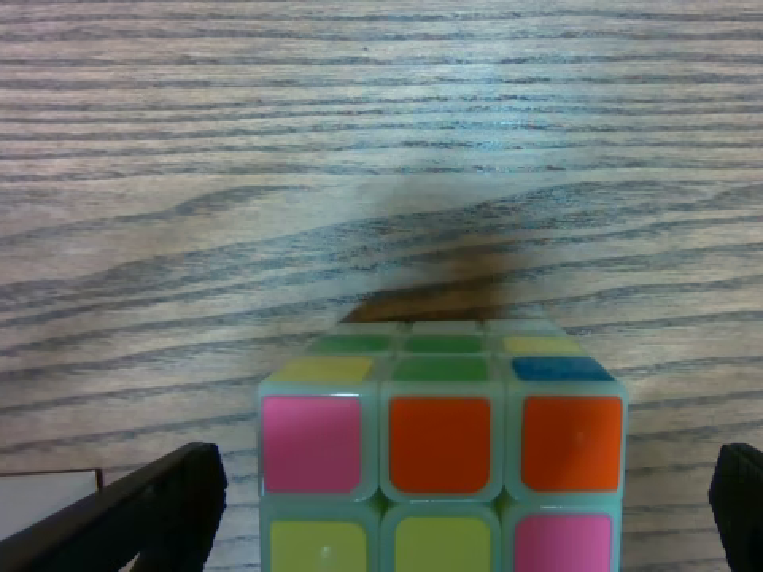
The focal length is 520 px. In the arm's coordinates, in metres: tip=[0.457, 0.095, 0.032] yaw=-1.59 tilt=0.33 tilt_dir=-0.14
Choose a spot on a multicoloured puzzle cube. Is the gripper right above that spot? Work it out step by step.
Multicoloured puzzle cube: at (444, 423)
Where the gripper would land: (458, 473)
Gap right in the image: about -0.002 m
Gap up in the image: about 0.017 m
Image right, in the arm's axes = (cos(yaw), sin(yaw)) = (cos(-1.59), sin(-1.59)) = (-0.019, -1.000)
Image up, in the arm's axes = (-sin(yaw), cos(yaw)) = (1.000, -0.019)
Move = gap right * image right + gap up * image up = -0.002 * (-0.019, -1.000) + 0.017 * (1.000, -0.019) = (0.017, 0.002) m
New position = tip + move = (0.457, 0.095) + (0.017, 0.002) = (0.474, 0.097) m
Distance to move = sqrt(0.017^2 + 0.002^2) = 0.017 m
Lined up (within 0.02 m)? 0.017 < 0.02, so yes
